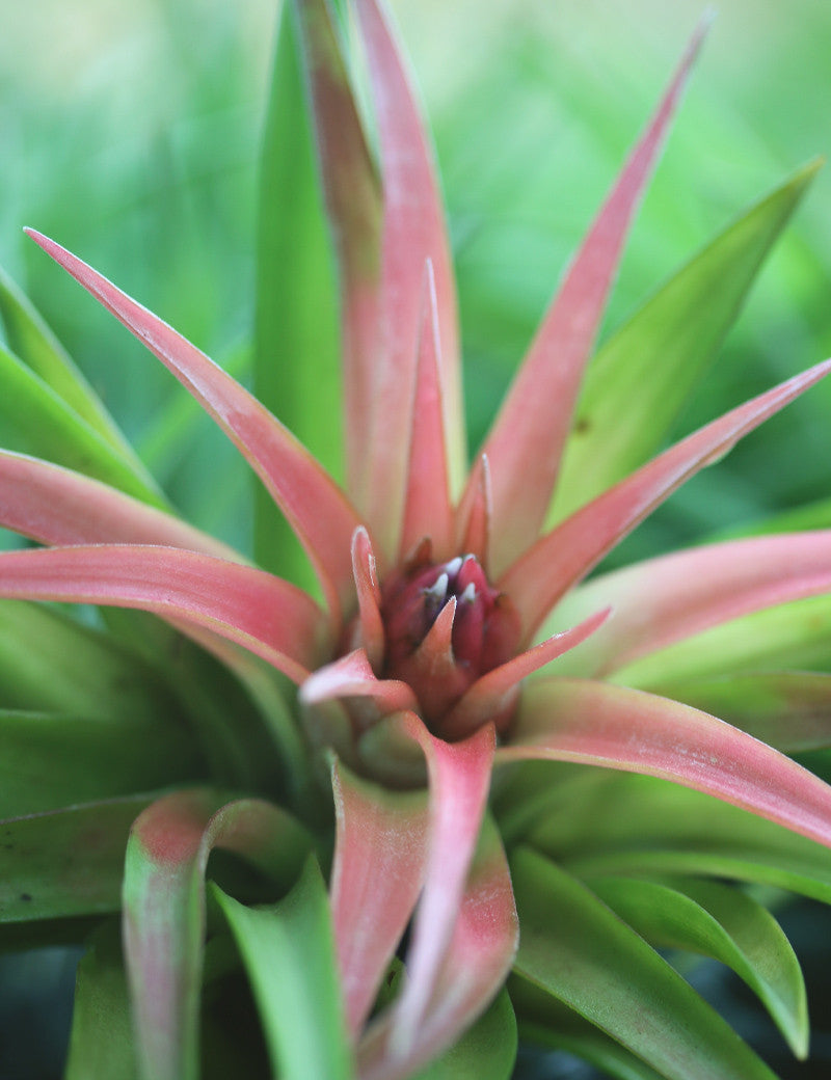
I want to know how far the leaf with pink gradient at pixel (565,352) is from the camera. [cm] 22.8 centimetres
